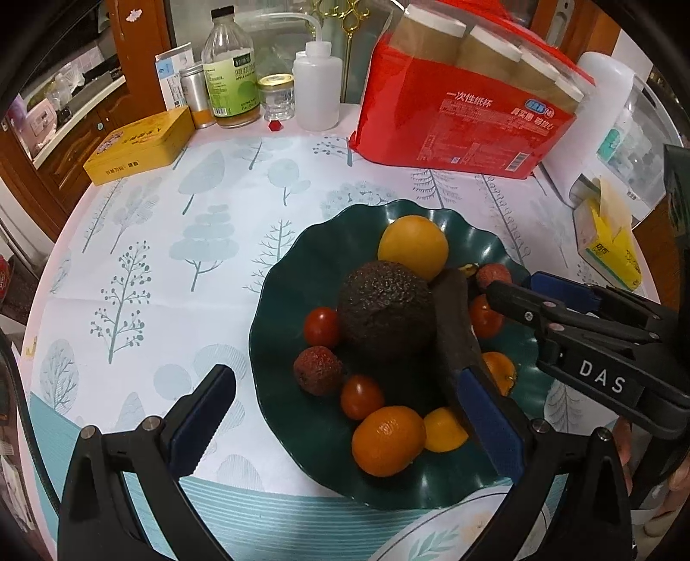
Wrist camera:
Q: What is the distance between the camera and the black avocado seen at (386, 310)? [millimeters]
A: 140mm
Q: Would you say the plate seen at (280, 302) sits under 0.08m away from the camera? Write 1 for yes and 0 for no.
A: 0
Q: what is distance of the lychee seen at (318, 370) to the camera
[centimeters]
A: 15.2cm
